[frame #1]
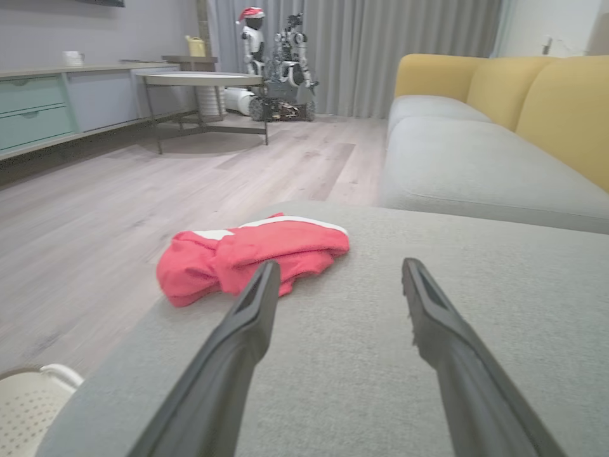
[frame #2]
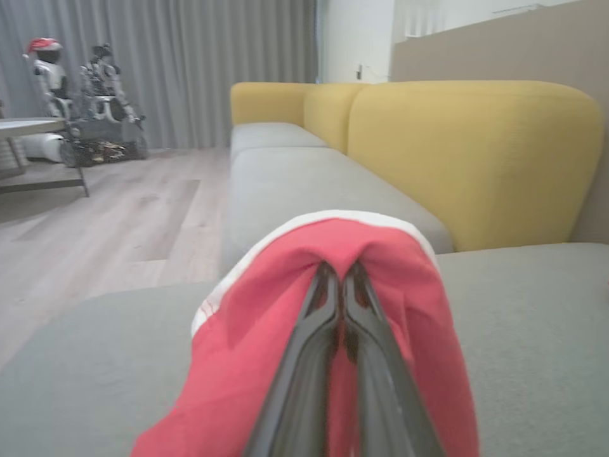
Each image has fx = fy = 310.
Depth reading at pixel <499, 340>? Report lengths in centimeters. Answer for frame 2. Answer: 33 cm
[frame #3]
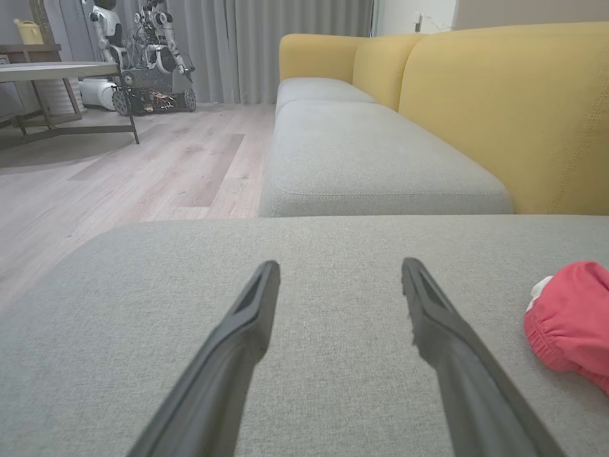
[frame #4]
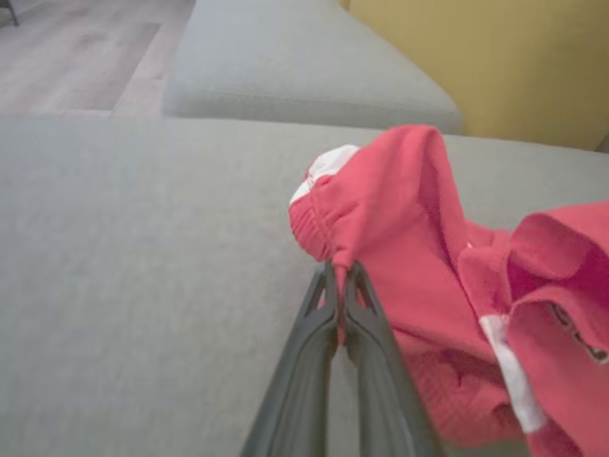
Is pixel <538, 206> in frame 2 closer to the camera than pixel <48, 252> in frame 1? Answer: Yes
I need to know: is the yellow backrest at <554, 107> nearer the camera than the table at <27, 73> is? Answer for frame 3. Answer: Yes
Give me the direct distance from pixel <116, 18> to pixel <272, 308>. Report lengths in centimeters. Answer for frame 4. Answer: 243 cm
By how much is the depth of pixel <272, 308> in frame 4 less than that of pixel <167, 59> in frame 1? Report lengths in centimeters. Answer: 261 cm
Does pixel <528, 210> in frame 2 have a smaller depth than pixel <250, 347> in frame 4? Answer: No
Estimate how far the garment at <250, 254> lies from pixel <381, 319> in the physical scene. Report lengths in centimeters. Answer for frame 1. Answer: 14 cm
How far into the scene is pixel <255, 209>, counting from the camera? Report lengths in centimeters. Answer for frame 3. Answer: 132 cm
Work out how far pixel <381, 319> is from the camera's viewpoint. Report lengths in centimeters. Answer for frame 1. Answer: 29 cm
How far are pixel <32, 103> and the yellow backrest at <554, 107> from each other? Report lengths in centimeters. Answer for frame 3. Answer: 308 cm
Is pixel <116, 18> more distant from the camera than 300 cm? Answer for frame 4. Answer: No
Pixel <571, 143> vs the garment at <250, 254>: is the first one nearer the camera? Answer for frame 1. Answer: No
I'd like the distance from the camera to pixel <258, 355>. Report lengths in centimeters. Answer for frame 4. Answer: 15 cm
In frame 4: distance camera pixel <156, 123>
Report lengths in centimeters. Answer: 32 cm
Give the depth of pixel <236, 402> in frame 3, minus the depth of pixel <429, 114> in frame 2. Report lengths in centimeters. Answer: -84 cm
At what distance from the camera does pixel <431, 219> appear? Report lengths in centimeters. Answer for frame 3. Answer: 44 cm
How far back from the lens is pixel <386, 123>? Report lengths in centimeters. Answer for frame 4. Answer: 56 cm
